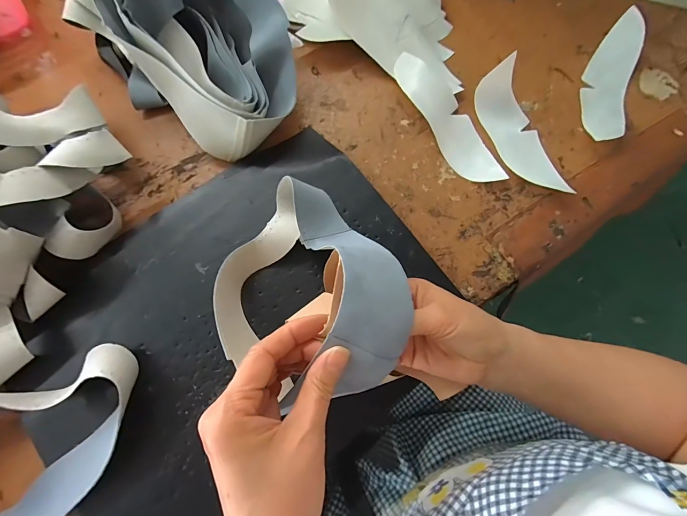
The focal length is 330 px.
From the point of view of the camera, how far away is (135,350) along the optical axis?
330 millimetres

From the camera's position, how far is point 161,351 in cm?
33.5

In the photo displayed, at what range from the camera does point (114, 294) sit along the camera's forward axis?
1.158ft

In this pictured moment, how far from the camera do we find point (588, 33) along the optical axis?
1.529 ft

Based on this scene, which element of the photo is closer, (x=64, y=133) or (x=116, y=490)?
(x=116, y=490)

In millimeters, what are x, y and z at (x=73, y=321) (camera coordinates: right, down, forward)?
(-280, 66, 346)

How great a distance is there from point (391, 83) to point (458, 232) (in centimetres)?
22.2

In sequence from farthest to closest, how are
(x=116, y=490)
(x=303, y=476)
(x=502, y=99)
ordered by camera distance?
(x=502, y=99) > (x=116, y=490) > (x=303, y=476)

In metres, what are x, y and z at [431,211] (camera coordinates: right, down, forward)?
(0.106, -0.056, 0.404)

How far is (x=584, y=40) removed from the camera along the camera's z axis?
46.9cm

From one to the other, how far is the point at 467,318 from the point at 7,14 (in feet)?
2.153

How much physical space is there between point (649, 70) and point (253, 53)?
1.748ft

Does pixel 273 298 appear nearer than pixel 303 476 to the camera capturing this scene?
No

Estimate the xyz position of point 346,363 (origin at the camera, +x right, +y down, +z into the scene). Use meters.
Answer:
(0.002, 0.069, 0.217)

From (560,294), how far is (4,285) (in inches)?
51.17

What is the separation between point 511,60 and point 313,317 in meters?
0.403

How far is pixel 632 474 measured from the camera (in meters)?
0.189

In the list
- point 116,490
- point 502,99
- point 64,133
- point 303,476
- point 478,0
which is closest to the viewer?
point 303,476

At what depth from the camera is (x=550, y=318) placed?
1090 millimetres

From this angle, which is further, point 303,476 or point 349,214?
point 349,214

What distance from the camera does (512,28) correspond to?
0.484 meters

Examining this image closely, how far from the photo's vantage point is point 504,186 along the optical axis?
41.2 centimetres

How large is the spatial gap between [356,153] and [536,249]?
244 mm
